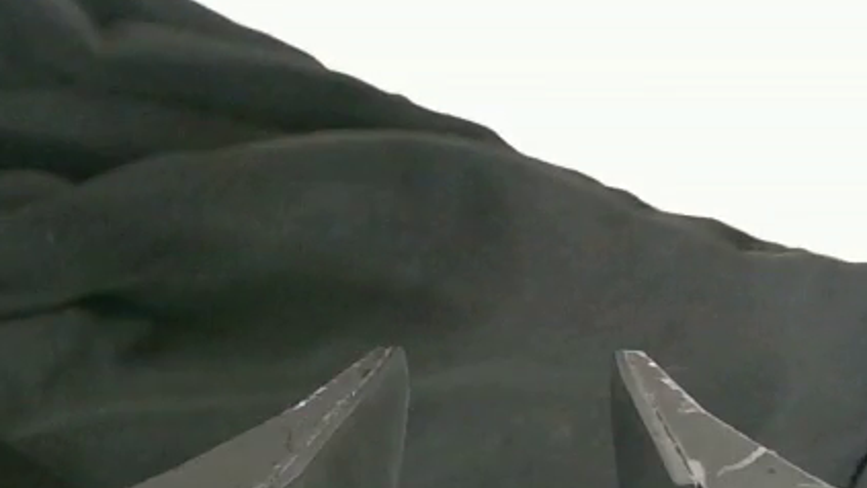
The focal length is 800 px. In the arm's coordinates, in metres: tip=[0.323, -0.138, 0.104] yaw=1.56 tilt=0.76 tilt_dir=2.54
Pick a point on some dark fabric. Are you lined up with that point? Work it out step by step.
Dark fabric: at (160, 222)
Where the gripper would land if it went straight down: (423, 293)
Offset right in the image ≈ -0.055 m
Offset up in the image ≈ 0.023 m
Image right, in the arm's axes = (cos(yaw), sin(yaw)) = (cos(1.56), sin(1.56)) = (0.011, 1.000)
Image up, in the arm's axes = (-sin(yaw), cos(yaw)) = (-1.000, 0.011)
Move = offset right × image right + offset up × image up = -0.055 × (0.011, 1.000) + 0.023 × (-1.000, 0.011) = (-0.024, -0.055) m
New position = tip + move = (0.323, -0.138) + (-0.024, -0.055) = (0.299, -0.193) m
Length of the move = √((-0.024)² + (-0.055)²) = 0.060 m
Lined up (within 0.02 m)? 0.060 ≥ 0.02, so no
